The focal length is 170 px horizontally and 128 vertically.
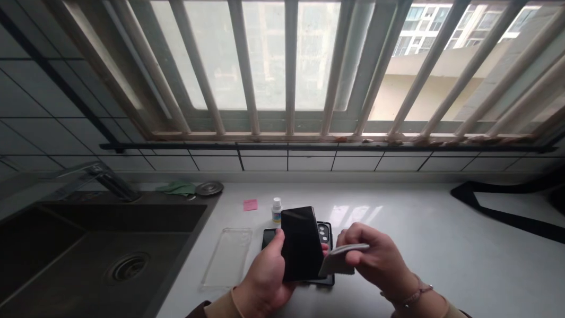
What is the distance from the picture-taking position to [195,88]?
5818 millimetres

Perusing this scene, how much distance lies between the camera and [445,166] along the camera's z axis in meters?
0.565

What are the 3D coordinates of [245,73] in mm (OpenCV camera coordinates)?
(-83, -255, 415)

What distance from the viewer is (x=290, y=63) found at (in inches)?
15.51

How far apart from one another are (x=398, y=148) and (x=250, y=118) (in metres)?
0.451

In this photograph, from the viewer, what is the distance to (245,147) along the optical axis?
523 millimetres

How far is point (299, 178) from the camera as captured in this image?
567mm

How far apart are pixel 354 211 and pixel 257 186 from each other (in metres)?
0.329

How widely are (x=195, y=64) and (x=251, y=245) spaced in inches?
21.62

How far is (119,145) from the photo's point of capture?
20.62 inches

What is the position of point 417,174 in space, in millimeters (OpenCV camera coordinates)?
(458, 72, 556)

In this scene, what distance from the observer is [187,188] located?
549 millimetres

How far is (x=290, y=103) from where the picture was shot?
0.449 metres

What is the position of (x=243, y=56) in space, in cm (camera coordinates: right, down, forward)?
(-8.4, -29.0, 40.0)

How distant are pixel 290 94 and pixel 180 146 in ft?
1.210

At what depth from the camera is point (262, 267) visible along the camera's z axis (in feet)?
0.781

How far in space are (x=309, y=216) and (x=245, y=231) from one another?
0.611ft

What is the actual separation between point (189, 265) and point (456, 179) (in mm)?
849
